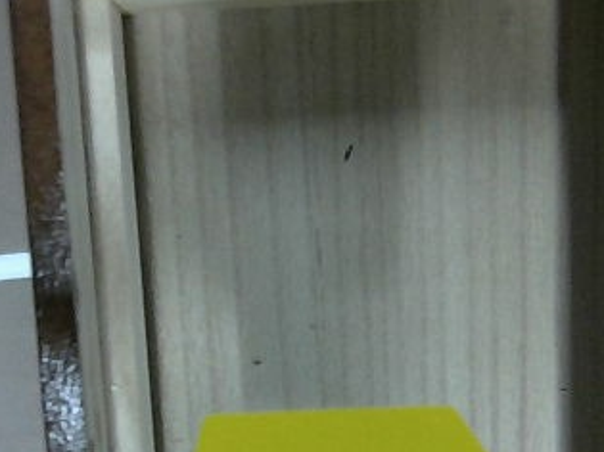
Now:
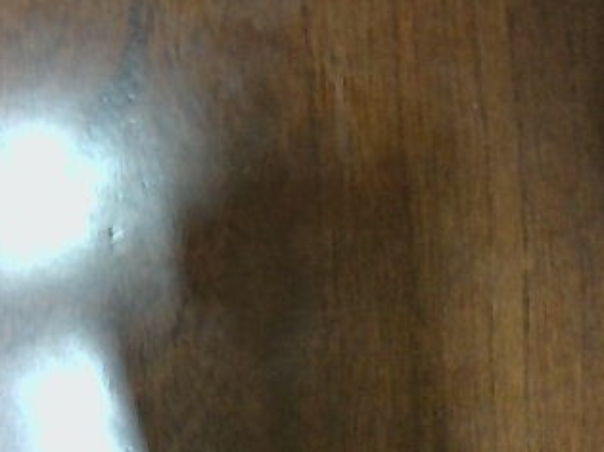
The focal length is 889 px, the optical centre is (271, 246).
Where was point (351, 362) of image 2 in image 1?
out of view
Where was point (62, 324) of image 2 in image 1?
out of view
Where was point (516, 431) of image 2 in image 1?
out of view
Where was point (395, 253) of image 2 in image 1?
out of view
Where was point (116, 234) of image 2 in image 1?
out of view
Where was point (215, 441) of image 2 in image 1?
out of view
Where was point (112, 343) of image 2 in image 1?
out of view
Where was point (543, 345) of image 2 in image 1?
out of view
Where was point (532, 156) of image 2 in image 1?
out of view
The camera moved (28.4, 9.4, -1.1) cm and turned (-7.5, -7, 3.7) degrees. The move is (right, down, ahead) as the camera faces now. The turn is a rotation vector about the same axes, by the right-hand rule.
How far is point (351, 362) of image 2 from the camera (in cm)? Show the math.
In image 1: out of view, so can't triangulate
Depth by eye ≈ 23.9 cm
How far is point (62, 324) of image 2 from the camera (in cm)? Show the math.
In image 1: out of view, so can't triangulate
Depth by eye ≈ 23.5 cm
